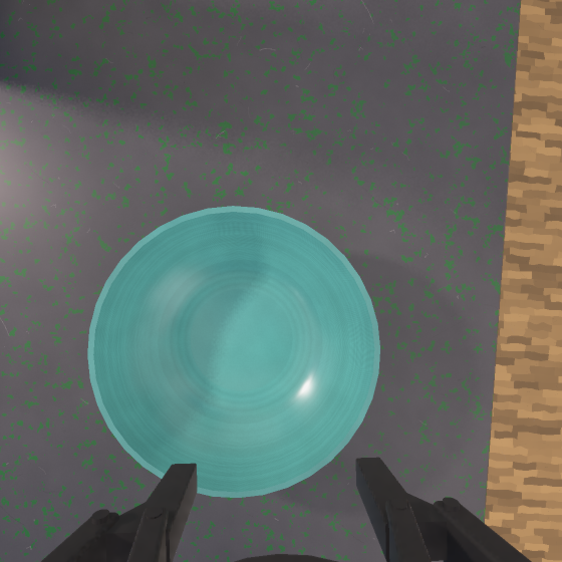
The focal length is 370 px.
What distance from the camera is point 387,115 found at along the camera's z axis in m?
0.23

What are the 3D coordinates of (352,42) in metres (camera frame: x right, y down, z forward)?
(0.045, -0.151, 0.231)

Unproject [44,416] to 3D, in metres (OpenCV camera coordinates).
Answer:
(-0.147, 0.084, 0.227)

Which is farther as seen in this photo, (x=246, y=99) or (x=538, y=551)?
(x=538, y=551)

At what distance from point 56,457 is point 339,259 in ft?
0.69

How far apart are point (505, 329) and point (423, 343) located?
0.76 meters

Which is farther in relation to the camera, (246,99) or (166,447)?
(246,99)

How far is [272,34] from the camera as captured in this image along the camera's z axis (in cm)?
23.0

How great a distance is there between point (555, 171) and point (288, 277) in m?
0.94

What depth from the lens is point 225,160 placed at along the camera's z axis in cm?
22.9

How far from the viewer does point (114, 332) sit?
197 mm

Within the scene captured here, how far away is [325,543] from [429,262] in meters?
0.19

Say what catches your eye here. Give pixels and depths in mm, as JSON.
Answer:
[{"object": "bowl", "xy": [234, 350], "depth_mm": 226}]

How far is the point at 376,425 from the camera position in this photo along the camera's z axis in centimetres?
23.2

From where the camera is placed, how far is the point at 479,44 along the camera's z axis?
0.23 metres

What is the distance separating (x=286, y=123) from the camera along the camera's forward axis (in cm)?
23.0

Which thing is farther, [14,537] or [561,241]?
[561,241]

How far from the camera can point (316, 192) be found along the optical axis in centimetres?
23.1
